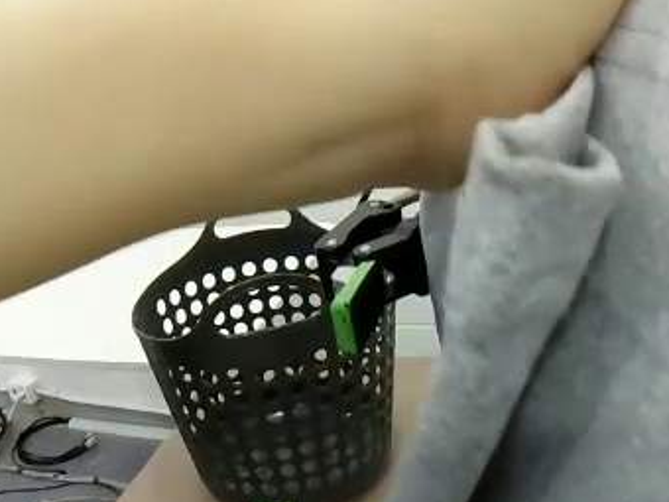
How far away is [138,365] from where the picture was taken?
92.9cm

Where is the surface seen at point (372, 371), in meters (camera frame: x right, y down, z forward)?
(0.032, 0.100, 0.588)

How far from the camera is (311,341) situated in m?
0.55

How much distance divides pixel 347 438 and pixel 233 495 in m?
0.11

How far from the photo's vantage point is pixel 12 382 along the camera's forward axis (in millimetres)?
2249

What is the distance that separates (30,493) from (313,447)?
1708 millimetres

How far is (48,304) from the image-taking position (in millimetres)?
1139

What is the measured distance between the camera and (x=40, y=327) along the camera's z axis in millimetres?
1055

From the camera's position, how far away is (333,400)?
22.53 inches

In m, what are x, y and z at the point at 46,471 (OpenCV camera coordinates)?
(-0.897, 0.669, 2.004)

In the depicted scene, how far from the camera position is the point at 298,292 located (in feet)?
2.41

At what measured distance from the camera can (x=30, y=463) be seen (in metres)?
2.04

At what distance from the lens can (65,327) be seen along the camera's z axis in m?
1.04

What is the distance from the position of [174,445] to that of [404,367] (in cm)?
28.9

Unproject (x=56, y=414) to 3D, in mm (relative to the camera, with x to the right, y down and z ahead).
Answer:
(-936, 536, 2216)
